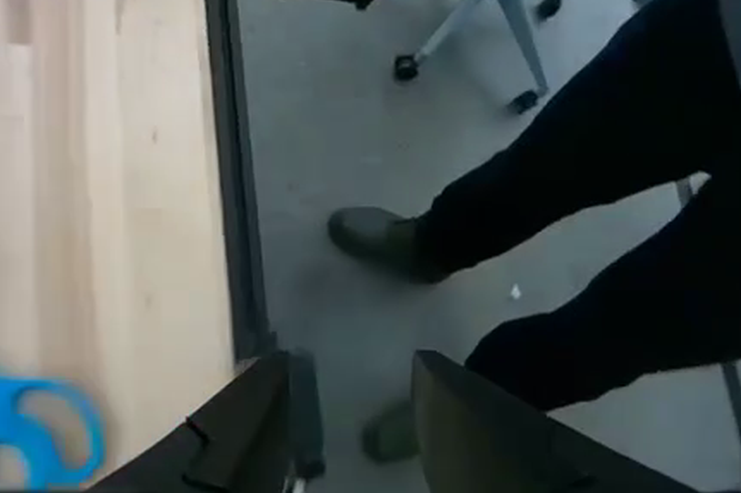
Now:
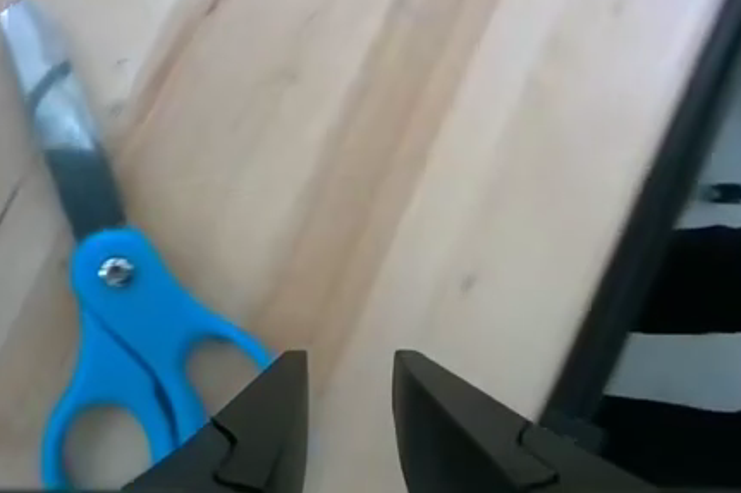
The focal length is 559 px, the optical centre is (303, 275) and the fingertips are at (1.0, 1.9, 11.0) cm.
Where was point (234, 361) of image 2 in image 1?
[40, 395]
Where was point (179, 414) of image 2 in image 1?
[25, 430]
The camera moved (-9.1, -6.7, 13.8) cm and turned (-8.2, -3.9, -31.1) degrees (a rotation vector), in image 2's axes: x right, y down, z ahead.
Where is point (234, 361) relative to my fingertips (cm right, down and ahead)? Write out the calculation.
Same point in image 1: (40, 395)
Lens distortion: small
Without the rotation = (40, 395) rotated by (8.2, 3.9, 31.1) degrees = (82, 178)
Disparity in y = 178 − 361 = -183 px
Pixels from centre = 178 − 275 = -97 px
Depth = (focal length × move down − pixels from centre × move ahead) / disparity = (559 × (-6.7) − (-97) × 13.8) / (-183) = (-3745.3 − (-1338.6)) / (-183) = -2406.7 / (-183) = 13.2 cm
Right of the camera = (x − centre x) × depth / focal length = (234 − 303) × 13.2 / 559 = -1.6 cm
Down from the camera = (y − centre y) × depth / focal length = (361 − 275) × 13.2 / 559 = 2.0 cm
Offset = (right, down, depth) − fingertips = (-1.6, 2.0, 13.2) − (1.0, 1.9, 11.0) = (-2.6, 0.1, 2.2) cm
Would closing now pinch that exact spot? no
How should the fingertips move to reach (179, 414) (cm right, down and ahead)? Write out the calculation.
Same point in image 1: (25, 430)
Lens distortion: small
Without the rotation = (25, 430) rotated by (8.2, 3.9, 31.1) degrees = (55, 199)
Disparity in y = 199 − 414 = -215 px
Pixels from centre = 199 − 275 = -76 px
Depth = (focal length × move down − pixels from centre × move ahead) / disparity = (559 × (-6.7) − (-76) × 13.8) / (-215) = (-3745.3 − (-1048.8)) / (-215) = -2696.5 / (-215) = 12.5 cm
Right of the camera = (x − centre x) × depth / focal length = (179 − 303) × 12.5 / 559 = -2.8 cm
Down from the camera = (y − centre y) × depth / focal length = (414 − 275) × 12.5 / 559 = 3.1 cm
Offset = (right, down, depth) − fingertips = (-2.8, 3.1, 12.5) − (1.0, 1.9, 11.0) = (-3.8, 1.2, 1.5) cm
Would closing now pinch that exact spot? maybe
